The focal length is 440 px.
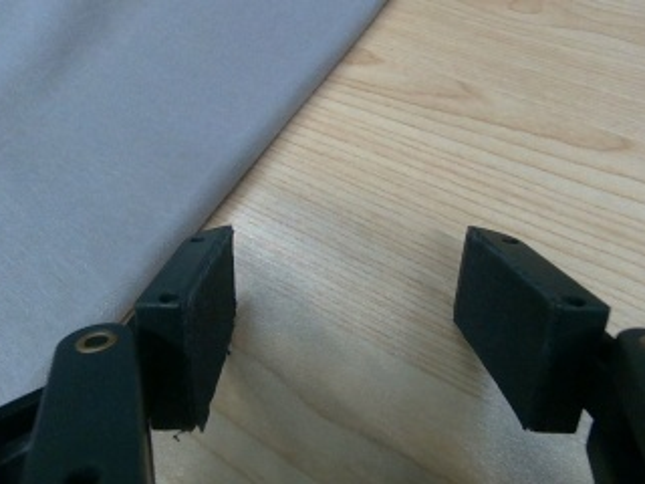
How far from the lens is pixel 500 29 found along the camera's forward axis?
0.17 m

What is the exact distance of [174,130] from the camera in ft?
0.45

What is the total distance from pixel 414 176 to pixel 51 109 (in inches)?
4.72

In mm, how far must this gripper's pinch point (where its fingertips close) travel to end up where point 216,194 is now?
42

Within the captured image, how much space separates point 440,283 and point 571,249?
3.8 centimetres

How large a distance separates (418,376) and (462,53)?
0.12 meters

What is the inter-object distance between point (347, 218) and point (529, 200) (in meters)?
0.05

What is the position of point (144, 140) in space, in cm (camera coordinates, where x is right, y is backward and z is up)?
(-5.6, -13.6, 3.2)

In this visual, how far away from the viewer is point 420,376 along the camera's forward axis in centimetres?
10.2

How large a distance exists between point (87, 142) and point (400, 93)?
103 mm

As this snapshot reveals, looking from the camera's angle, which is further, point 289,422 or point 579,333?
point 289,422

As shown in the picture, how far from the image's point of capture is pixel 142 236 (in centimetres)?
11.8

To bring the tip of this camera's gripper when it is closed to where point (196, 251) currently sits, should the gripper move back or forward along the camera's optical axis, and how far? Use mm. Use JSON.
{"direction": "back", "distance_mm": 31}

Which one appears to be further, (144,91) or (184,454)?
(144,91)

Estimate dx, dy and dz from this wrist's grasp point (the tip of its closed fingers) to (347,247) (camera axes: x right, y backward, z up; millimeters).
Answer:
(3, -6, 5)

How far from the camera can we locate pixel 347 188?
0.13m

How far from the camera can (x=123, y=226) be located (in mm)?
120

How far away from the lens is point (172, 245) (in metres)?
0.12

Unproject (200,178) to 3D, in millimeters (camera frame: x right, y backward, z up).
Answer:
(-36, -129, 19)

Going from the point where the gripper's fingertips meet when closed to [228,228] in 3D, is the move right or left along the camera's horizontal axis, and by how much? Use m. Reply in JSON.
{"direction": "left", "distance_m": 0.024}

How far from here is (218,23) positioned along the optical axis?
0.544ft

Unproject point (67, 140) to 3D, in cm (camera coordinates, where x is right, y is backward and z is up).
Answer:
(-8.1, -13.5, 3.2)

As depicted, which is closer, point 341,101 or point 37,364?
point 37,364

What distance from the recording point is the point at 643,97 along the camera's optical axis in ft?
0.49

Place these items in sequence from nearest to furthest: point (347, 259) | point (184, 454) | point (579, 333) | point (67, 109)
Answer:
point (579, 333) < point (184, 454) < point (347, 259) < point (67, 109)

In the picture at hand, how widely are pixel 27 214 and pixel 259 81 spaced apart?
8.4 cm

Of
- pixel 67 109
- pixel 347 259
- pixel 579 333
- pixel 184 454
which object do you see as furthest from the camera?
pixel 67 109
